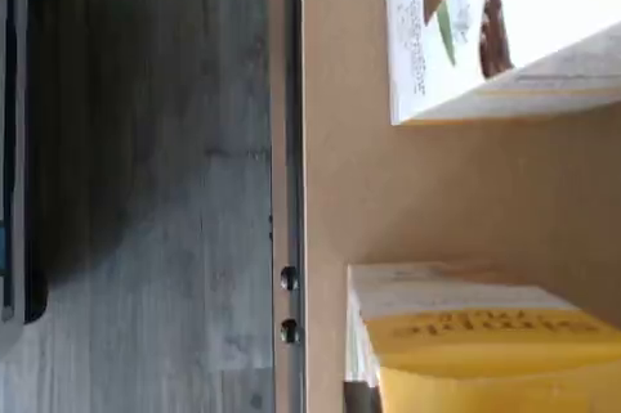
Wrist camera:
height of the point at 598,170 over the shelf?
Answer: 0.0 in
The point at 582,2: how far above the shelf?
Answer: 6.3 in
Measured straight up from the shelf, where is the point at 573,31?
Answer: 6.1 in
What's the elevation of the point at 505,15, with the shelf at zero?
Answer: 5.1 in
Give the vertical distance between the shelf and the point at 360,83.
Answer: 0.0 in
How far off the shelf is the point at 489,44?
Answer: 4.7 in
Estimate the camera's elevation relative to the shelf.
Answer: 10.2 in
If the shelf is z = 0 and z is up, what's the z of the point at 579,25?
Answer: 6.2 in
